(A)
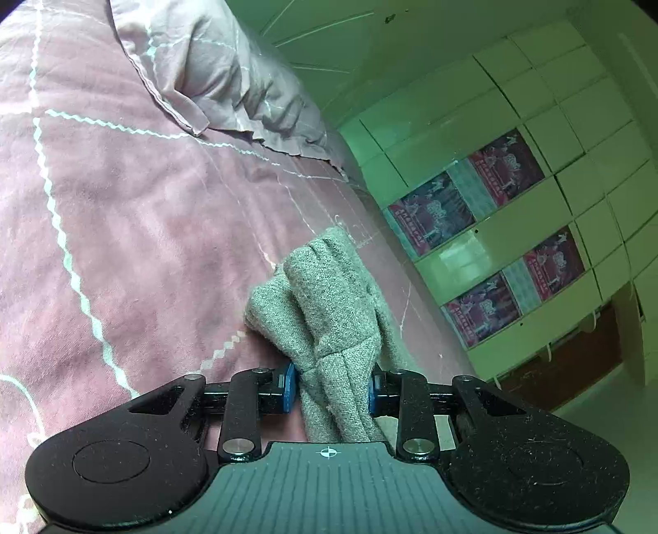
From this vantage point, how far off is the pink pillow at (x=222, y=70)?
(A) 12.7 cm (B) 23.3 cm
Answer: B
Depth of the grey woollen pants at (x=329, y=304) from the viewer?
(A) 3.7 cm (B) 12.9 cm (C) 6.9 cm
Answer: B
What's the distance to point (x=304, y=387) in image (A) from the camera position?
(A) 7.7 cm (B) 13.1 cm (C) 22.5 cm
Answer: B
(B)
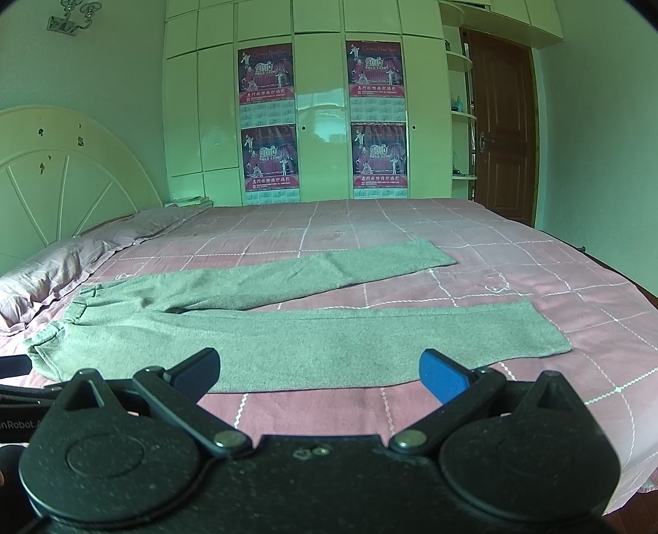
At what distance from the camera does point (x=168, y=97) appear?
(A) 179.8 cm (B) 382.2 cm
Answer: A
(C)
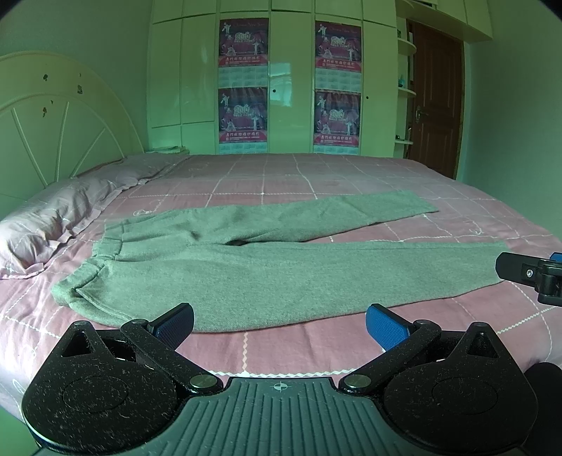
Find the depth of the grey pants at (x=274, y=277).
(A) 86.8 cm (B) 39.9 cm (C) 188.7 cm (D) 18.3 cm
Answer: B
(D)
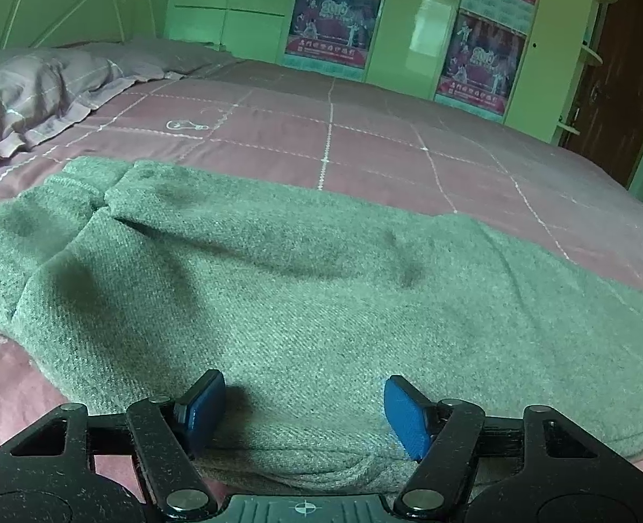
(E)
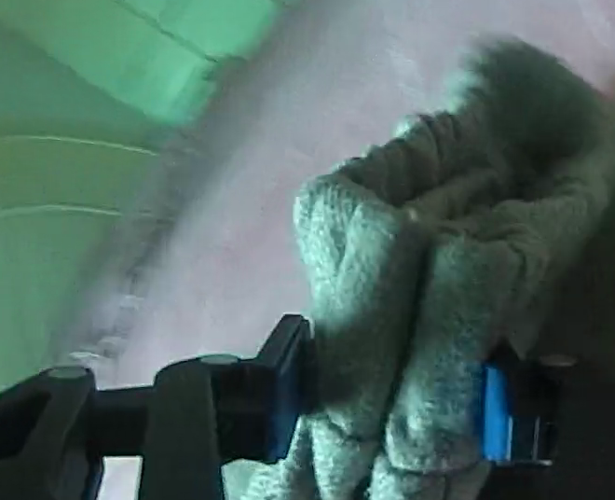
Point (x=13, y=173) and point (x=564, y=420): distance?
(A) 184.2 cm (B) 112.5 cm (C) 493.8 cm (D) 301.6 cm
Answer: A
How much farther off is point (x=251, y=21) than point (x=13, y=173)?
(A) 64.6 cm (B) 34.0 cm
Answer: B
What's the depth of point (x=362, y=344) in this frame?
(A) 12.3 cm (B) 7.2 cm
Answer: A
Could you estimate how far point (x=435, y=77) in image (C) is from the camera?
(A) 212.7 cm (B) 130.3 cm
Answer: A
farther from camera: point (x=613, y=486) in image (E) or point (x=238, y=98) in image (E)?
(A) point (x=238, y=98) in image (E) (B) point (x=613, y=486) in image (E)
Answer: A
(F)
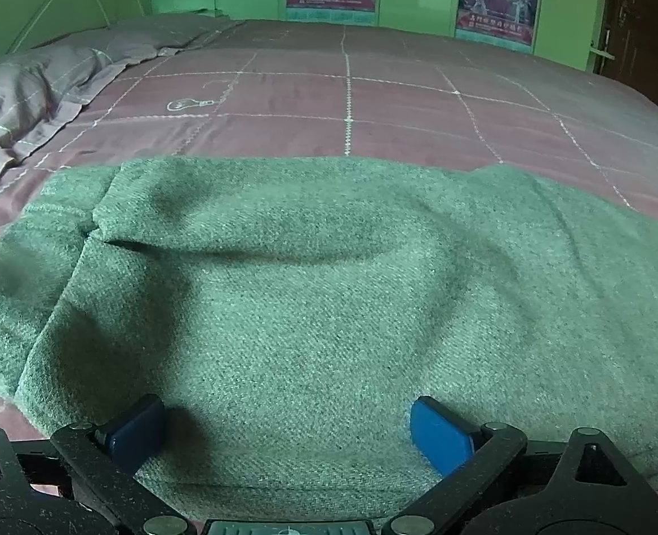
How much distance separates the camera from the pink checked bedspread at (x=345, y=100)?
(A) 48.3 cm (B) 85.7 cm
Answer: A
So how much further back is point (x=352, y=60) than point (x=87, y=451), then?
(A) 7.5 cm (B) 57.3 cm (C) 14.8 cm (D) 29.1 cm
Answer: B
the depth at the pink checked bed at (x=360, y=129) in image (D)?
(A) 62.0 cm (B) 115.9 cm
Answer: A
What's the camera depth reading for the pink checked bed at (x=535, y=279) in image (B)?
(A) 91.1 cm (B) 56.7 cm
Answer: B
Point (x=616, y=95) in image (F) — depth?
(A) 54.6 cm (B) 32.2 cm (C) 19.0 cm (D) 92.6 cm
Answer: D
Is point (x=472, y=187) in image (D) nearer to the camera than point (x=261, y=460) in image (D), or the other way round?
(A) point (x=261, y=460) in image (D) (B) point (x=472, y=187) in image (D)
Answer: A
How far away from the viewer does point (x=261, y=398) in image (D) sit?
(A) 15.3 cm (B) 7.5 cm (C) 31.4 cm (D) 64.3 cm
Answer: A
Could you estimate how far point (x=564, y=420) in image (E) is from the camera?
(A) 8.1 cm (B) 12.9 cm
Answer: A
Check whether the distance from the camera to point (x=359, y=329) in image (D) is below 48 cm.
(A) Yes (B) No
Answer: A
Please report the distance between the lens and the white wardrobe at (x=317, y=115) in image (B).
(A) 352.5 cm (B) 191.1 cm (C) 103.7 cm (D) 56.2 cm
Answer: B
